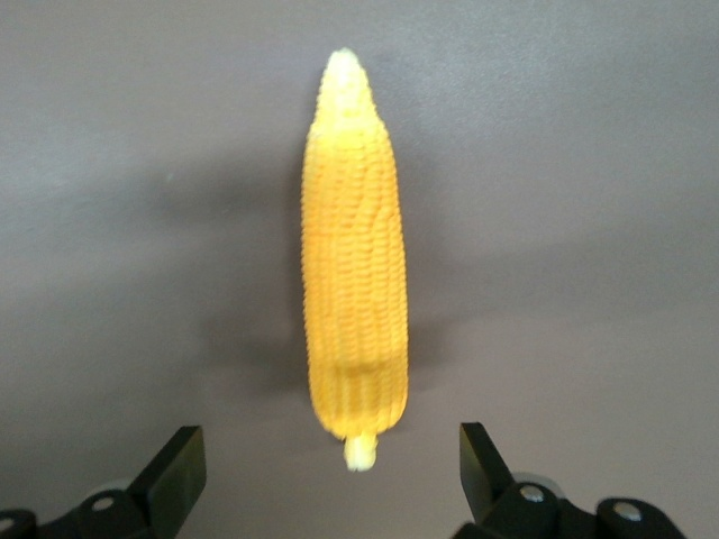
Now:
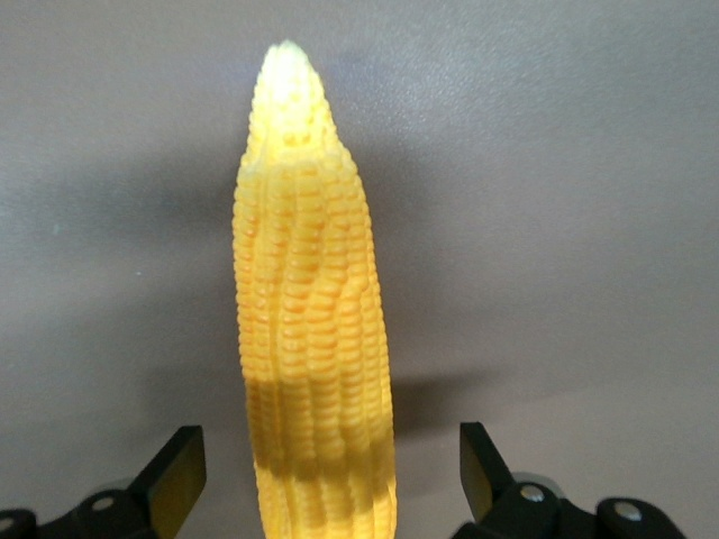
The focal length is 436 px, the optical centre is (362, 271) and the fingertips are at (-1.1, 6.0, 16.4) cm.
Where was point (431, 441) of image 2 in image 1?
[430, 375]
